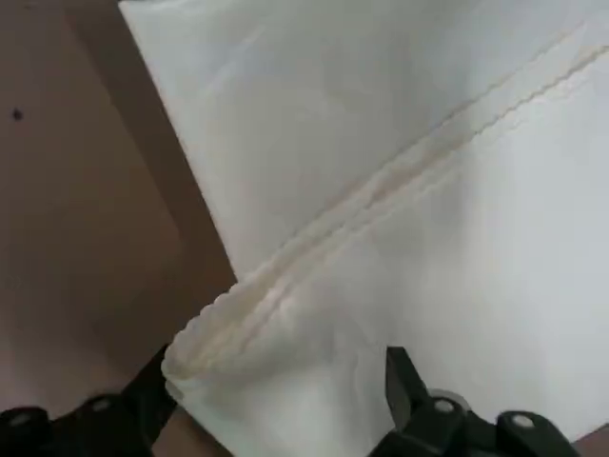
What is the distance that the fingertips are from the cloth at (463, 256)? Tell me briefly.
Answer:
Close to 0.098m.
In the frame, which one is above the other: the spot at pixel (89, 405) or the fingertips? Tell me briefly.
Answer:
The fingertips appear above the spot at pixel (89, 405) in the frame.
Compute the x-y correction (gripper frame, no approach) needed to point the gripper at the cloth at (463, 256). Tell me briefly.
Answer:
Move the gripper 0.085m right and 0.036m up.
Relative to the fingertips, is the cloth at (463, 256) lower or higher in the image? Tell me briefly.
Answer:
In the image, the cloth at (463, 256) appears higher than the fingertips.
